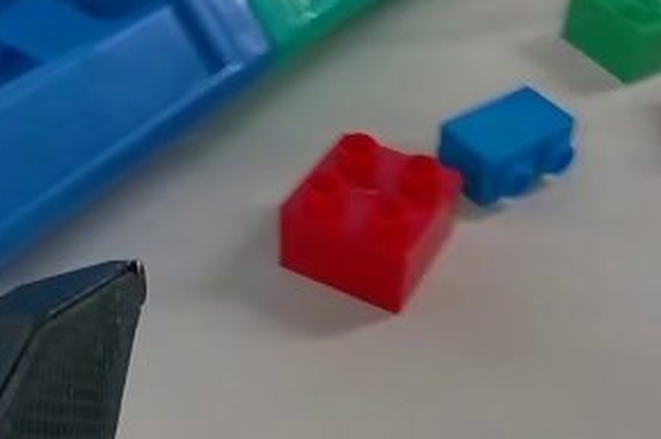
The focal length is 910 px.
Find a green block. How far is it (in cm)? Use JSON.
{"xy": [639, 21], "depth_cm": 27.0}
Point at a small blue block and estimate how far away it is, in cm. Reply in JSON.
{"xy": [506, 145], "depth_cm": 22.6}
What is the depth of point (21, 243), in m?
0.178
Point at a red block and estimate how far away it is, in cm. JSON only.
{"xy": [369, 220], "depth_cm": 19.7}
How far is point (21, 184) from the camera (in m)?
0.177
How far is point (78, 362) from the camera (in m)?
0.081
